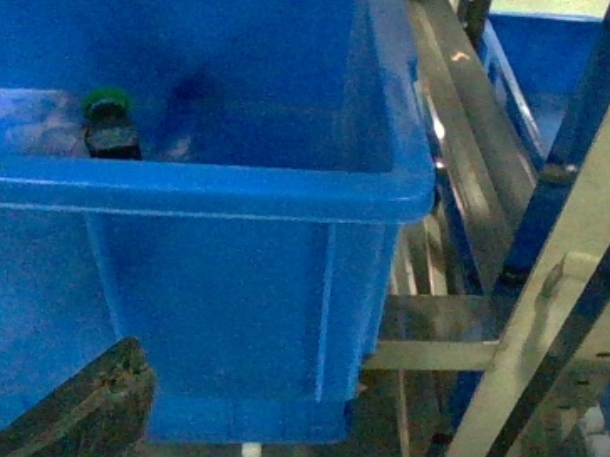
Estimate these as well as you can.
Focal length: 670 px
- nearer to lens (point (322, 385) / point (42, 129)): Point (322, 385)
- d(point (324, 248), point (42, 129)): 38.2 cm
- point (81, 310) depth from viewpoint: 32.7 cm
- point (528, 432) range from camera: 63.4 cm
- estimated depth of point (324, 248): 29.4 cm
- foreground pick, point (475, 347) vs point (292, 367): Point (292, 367)
